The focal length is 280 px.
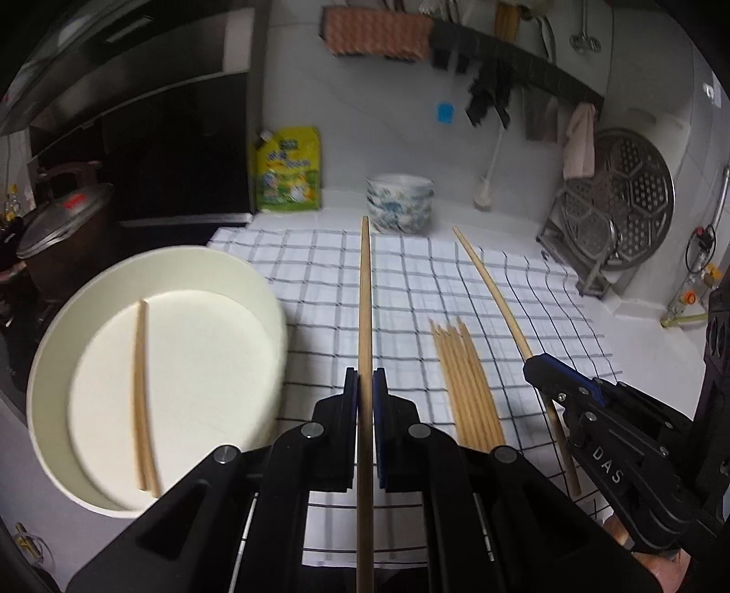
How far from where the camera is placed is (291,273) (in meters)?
0.379

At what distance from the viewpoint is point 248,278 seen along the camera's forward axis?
26.1 cm

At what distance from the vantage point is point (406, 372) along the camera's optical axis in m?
0.283

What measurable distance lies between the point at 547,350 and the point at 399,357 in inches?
8.64

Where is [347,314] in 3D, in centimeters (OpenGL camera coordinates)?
(-2.0, -1.1, -33.6)

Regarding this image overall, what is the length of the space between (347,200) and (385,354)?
1.235 feet

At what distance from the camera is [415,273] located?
0.412m

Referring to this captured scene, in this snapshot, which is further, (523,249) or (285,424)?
(523,249)

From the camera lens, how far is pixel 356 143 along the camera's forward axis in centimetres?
48.1

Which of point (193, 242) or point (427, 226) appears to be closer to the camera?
point (193, 242)

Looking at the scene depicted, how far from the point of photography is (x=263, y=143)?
1.496 feet

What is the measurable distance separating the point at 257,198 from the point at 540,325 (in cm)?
56.2

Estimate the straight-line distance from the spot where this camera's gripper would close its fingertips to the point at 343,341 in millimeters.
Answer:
176

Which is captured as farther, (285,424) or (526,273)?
(526,273)

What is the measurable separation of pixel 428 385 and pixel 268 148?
0.504m

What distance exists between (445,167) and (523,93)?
9.60 inches

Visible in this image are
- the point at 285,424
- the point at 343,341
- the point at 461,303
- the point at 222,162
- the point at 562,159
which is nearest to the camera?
the point at 285,424

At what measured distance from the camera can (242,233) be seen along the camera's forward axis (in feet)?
1.401

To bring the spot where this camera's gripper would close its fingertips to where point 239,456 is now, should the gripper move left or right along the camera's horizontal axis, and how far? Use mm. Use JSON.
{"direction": "left", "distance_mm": 34}

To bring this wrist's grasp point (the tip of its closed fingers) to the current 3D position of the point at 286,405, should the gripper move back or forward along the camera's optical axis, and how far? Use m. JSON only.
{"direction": "forward", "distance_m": 0.109}

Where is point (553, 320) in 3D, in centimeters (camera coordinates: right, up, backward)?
(30.1, -2.4, -37.2)

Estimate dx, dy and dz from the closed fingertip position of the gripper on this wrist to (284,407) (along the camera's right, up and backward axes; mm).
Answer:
(-74, -58, -107)

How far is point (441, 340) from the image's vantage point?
318mm

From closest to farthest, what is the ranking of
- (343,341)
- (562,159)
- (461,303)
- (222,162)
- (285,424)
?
(285,424) < (343,341) < (461,303) < (222,162) < (562,159)

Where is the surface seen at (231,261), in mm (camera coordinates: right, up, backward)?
(-140, 47, -266)

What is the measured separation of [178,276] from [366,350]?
0.909 ft

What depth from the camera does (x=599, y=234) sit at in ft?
1.297
